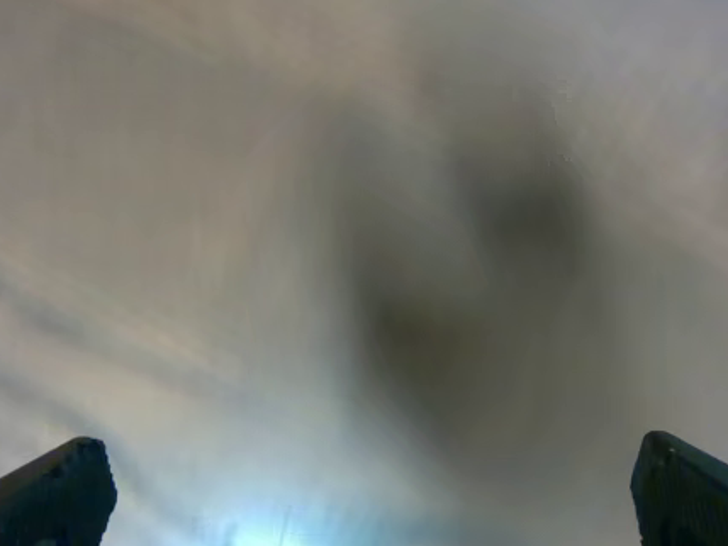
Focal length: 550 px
Operator: Find the distance between the surface at (442,131) and the camera. Give it in m. Digits only.
Robot: 0.340
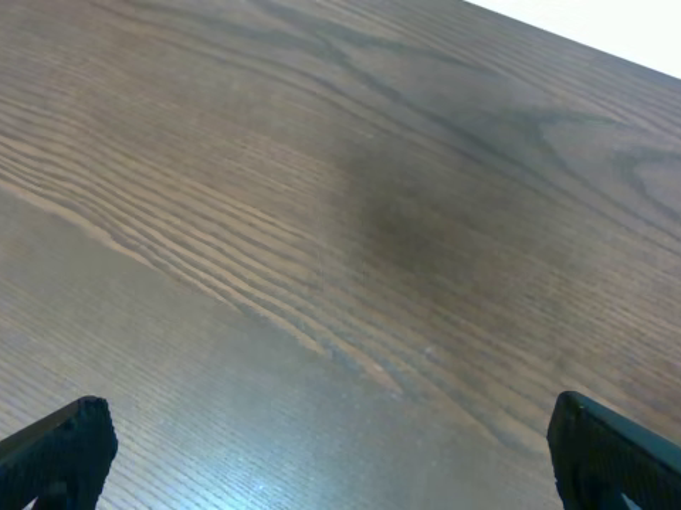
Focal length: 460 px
Operator: Find the distance between the surface at (29,475) and the camera. Give it in m. Digits only.
Robot: 0.068
